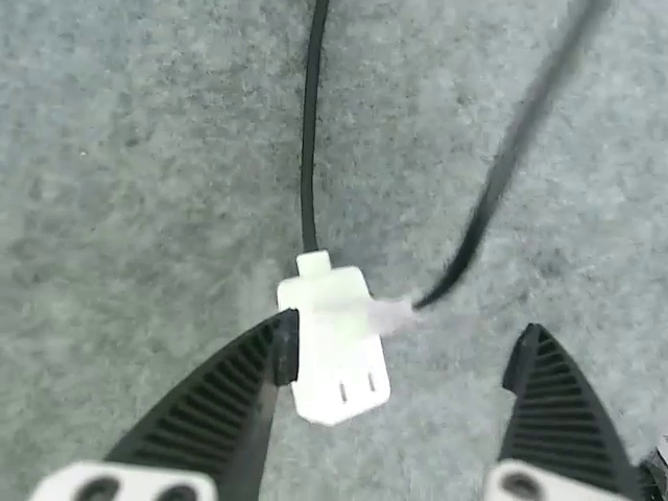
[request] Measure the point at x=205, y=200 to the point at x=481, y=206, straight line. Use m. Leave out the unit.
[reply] 0.109
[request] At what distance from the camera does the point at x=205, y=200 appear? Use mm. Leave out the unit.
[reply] 168
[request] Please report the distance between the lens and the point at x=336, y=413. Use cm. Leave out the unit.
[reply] 13.2
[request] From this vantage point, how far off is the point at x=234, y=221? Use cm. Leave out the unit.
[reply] 17.1
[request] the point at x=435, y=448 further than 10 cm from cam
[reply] yes
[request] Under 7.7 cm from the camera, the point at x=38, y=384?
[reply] no
